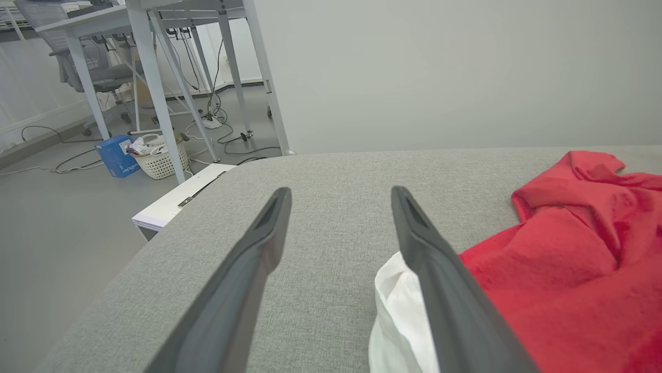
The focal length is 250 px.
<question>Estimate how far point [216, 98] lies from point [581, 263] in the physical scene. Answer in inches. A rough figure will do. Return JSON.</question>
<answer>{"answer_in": 98}</answer>
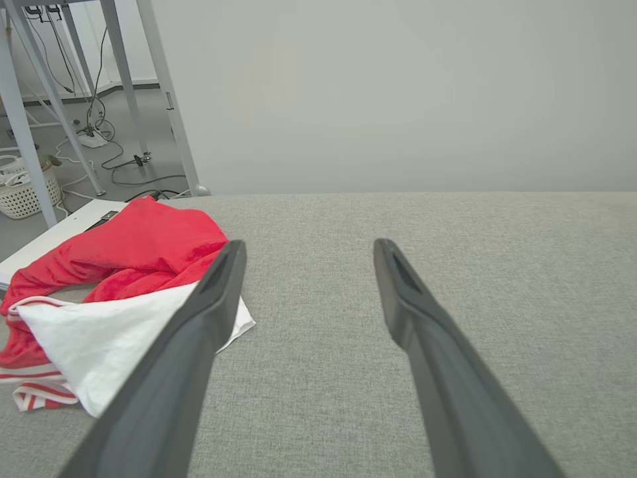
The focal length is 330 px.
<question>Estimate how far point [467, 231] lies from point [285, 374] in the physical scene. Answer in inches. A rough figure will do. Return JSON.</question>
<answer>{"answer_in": 10}</answer>
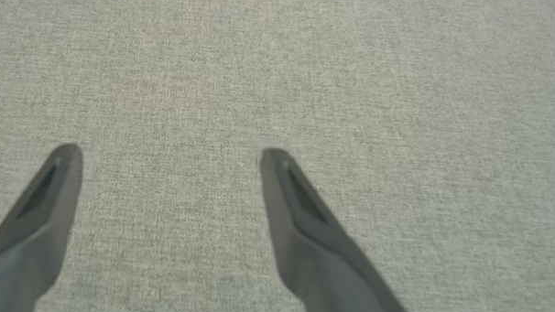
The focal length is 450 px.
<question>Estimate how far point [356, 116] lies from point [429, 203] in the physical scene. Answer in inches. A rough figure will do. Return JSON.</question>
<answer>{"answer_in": 2}</answer>
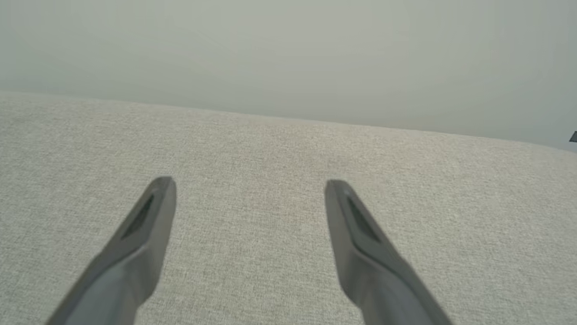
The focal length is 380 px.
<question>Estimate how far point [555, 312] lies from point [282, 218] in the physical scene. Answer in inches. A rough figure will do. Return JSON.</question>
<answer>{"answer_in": 8}</answer>
